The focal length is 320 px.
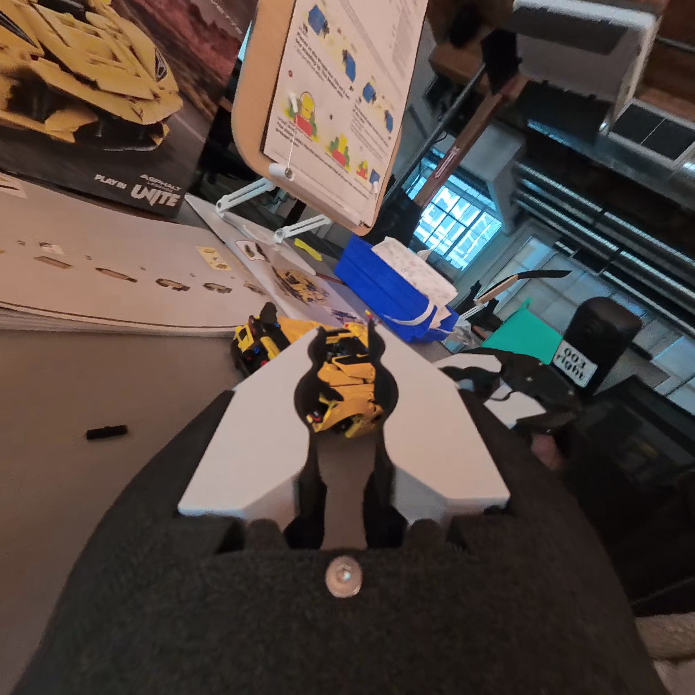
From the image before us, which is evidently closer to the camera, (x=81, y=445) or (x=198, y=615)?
(x=198, y=615)

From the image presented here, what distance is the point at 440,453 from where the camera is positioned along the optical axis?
0.07m

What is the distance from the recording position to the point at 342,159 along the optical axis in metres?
0.52

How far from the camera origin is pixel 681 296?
4.72m

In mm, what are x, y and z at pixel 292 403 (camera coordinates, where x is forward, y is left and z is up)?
(89, 15, -16)

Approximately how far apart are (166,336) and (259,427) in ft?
0.67

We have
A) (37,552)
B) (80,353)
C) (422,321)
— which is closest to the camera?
(37,552)

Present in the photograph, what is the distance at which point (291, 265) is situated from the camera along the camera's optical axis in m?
0.55

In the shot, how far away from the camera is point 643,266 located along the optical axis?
4947 mm

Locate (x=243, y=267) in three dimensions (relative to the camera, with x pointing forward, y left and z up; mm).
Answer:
(402, 131, 100)

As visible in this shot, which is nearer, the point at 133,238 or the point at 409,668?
the point at 409,668

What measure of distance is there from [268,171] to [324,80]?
6.14 inches

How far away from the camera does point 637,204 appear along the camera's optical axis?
4435 mm

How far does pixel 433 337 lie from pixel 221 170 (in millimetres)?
2311

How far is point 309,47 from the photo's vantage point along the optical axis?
415 mm

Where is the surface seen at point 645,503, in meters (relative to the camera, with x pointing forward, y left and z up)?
(0.327, -0.318, -0.166)

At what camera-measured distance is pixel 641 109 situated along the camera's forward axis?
2743 mm

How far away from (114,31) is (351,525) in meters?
0.44

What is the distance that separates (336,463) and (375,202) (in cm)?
53.9

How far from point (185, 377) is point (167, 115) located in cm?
30.3

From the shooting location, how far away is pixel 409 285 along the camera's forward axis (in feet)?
2.21

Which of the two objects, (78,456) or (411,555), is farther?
(78,456)

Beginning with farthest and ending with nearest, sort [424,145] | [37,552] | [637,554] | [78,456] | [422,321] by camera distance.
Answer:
[424,145]
[422,321]
[637,554]
[78,456]
[37,552]
